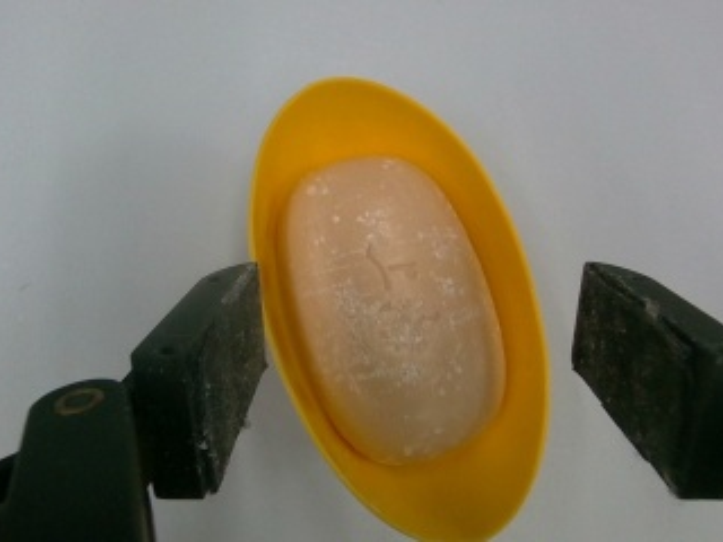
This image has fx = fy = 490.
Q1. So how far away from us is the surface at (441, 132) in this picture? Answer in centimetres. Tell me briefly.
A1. The surface at (441, 132) appears at a camera distance of 14.7 cm.

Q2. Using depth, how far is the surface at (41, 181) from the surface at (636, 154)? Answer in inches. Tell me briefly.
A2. The distance separating the surface at (41, 181) and the surface at (636, 154) is roughly 9.2 in.

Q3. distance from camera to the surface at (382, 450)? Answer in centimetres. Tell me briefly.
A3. The estimated depth of the surface at (382, 450) from the camera is 13.2 cm.

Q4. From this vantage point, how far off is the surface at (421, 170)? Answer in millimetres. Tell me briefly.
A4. From where the picture was taken, the surface at (421, 170) is about 152 mm away.

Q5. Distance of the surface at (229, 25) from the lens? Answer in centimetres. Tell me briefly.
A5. The range from the camera to the surface at (229, 25) is 20.2 cm.

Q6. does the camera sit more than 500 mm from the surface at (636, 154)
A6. nope

